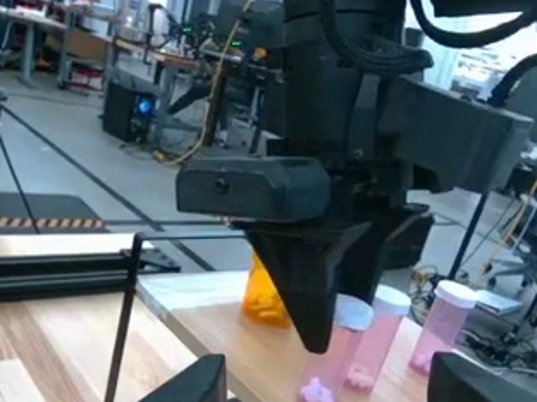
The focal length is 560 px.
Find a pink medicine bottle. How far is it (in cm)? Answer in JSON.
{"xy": [393, 303], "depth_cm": 31.6}
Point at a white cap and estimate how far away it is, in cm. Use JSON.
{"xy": [453, 294], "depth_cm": 35.6}
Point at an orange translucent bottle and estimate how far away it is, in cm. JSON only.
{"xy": [262, 304], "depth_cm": 38.2}
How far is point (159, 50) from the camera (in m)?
4.680
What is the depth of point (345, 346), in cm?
29.3
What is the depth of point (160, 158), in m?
4.720
